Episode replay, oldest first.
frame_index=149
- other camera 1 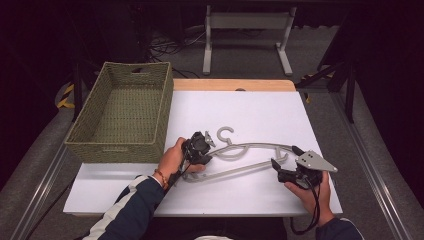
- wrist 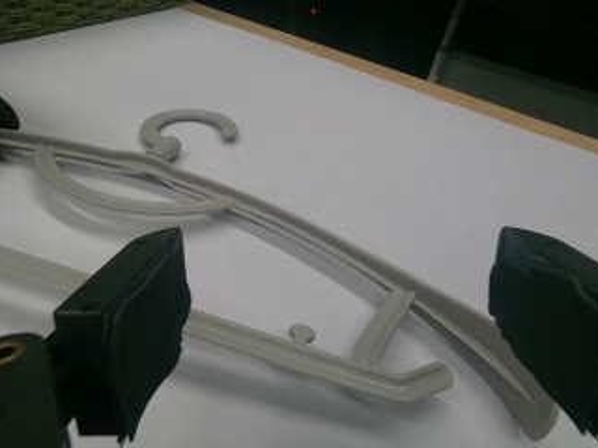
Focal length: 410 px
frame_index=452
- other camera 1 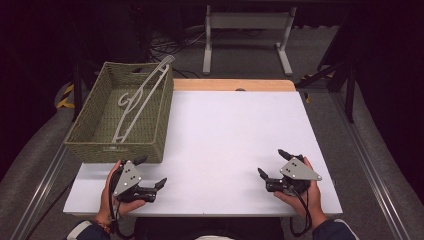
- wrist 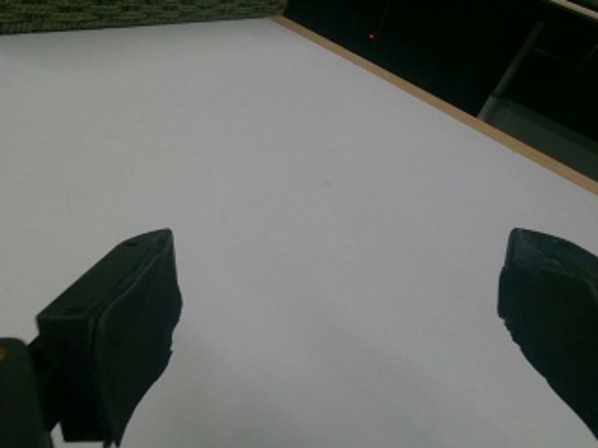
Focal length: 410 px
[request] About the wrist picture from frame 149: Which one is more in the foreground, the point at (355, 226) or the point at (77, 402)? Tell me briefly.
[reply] The point at (77, 402), I think.
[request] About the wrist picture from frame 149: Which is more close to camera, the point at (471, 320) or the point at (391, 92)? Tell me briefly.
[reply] Looks like the point at (471, 320).
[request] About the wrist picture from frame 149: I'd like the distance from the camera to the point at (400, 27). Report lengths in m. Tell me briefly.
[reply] Estimated at 1.593 m.
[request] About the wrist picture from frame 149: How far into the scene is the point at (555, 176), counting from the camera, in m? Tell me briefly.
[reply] About 0.323 m from the camera.
